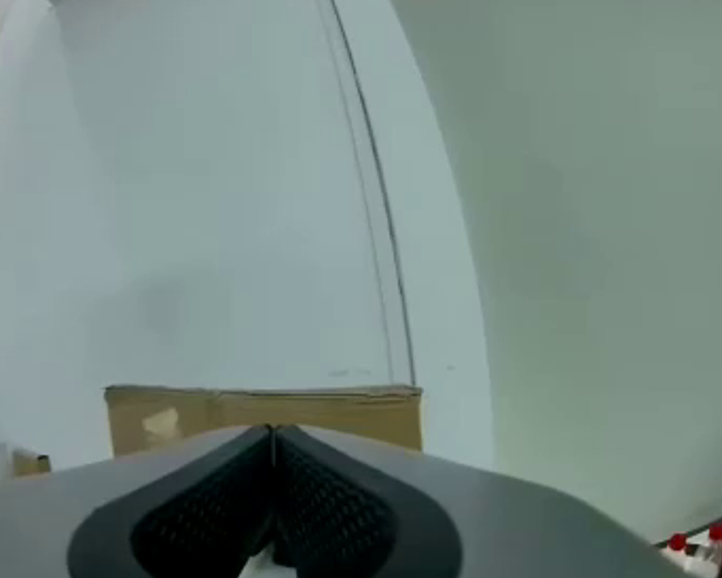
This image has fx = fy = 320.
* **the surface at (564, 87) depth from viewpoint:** 48.9 cm
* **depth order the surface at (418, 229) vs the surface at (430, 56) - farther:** The surface at (430, 56)
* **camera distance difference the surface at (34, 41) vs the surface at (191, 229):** 21.0 cm
